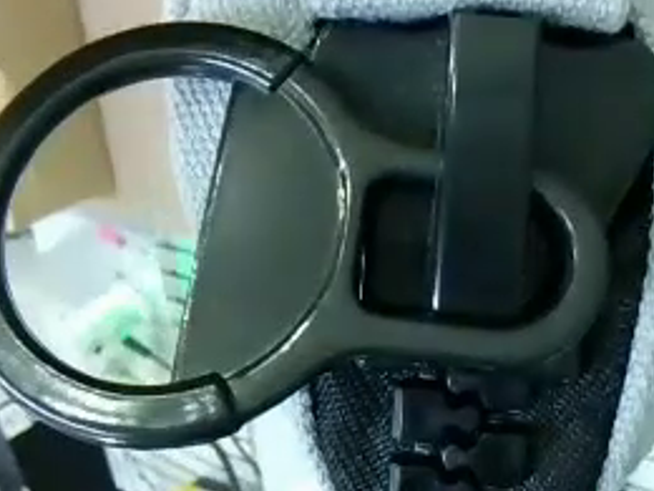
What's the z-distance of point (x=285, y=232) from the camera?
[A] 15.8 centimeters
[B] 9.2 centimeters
B
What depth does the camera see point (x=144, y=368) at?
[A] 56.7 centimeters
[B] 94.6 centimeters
B
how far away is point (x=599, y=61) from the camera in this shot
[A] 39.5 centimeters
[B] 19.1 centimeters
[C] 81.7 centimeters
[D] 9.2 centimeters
D
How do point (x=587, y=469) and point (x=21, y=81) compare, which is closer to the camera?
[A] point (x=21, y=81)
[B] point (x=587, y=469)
B
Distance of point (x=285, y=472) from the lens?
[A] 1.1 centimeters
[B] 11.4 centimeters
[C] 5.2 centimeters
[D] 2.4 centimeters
B
